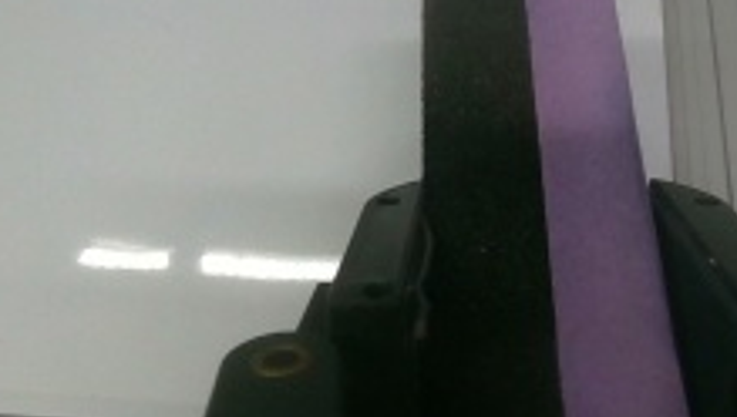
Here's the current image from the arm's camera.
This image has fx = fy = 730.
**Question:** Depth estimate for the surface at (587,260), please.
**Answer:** 86 mm.

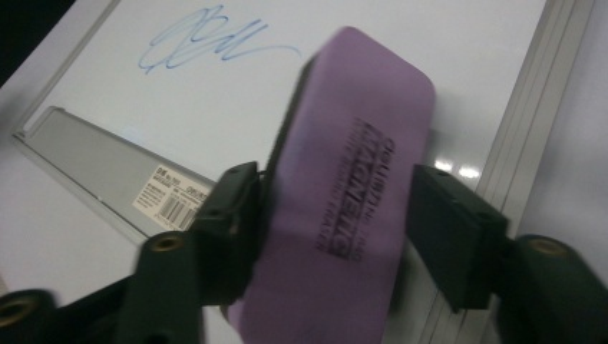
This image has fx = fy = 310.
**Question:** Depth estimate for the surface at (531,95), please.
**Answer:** 133 mm.

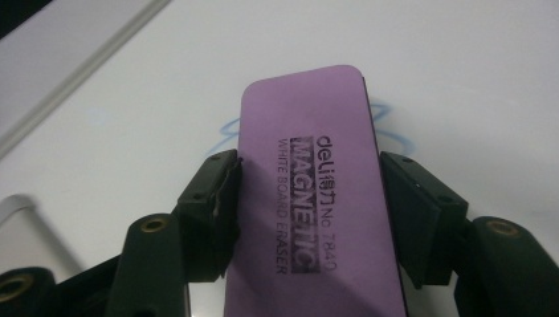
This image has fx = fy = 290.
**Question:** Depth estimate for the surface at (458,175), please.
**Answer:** 114 mm.

